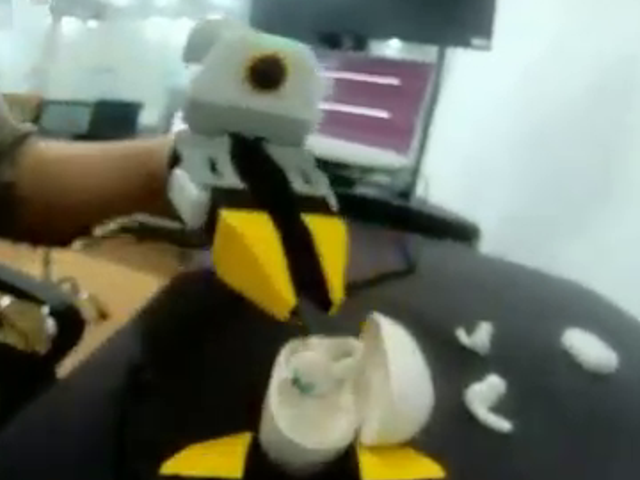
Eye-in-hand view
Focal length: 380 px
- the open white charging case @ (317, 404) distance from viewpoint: 9.8 cm
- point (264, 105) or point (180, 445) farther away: point (264, 105)
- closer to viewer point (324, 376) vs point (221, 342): point (324, 376)
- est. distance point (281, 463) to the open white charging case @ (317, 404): 2.1 cm
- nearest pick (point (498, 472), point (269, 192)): point (498, 472)
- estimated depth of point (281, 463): 9.3 cm
